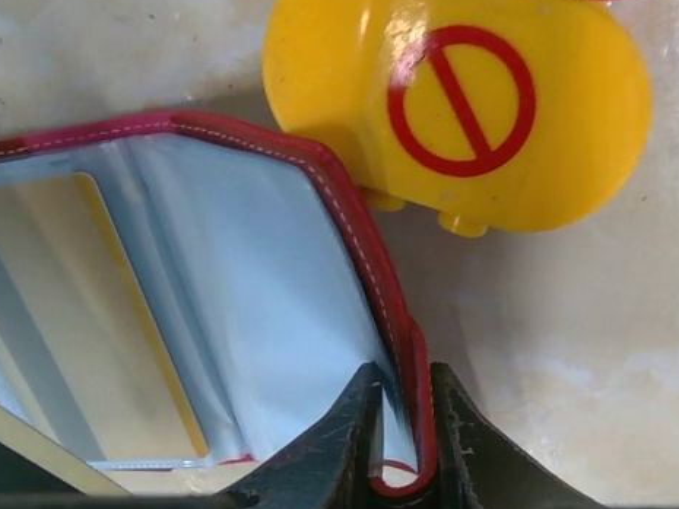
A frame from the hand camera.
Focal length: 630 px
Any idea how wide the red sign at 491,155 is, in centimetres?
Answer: 2.5
